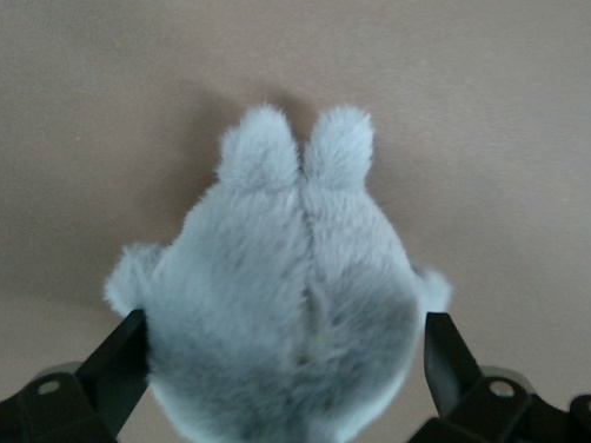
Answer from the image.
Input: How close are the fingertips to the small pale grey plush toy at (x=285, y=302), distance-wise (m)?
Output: 0.042 m.
